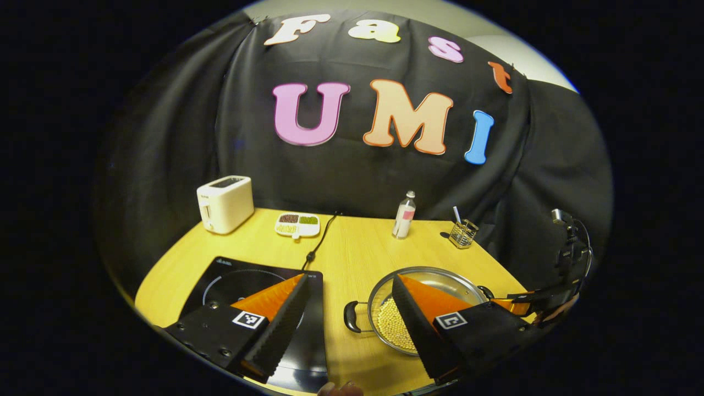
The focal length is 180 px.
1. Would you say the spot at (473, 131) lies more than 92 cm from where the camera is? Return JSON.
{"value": false}
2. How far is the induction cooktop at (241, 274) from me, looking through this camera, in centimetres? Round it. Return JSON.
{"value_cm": 28}
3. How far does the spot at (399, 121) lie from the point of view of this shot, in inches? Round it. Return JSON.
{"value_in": 22}
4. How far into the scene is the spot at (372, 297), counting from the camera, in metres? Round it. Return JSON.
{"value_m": 0.25}
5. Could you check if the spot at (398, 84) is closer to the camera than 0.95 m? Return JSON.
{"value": true}
